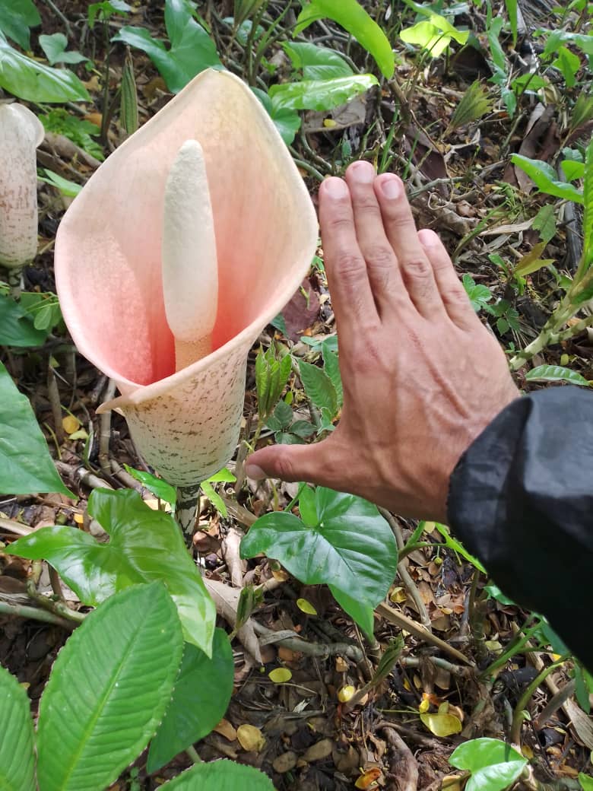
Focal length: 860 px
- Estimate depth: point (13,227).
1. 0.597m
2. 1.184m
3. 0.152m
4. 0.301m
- 1
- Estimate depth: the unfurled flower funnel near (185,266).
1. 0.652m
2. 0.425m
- 2
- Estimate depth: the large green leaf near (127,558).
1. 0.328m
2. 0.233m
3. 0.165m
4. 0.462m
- 4
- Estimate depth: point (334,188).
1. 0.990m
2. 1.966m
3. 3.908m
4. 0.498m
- 4
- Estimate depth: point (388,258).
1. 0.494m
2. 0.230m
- 1
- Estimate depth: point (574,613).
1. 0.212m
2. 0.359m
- 2
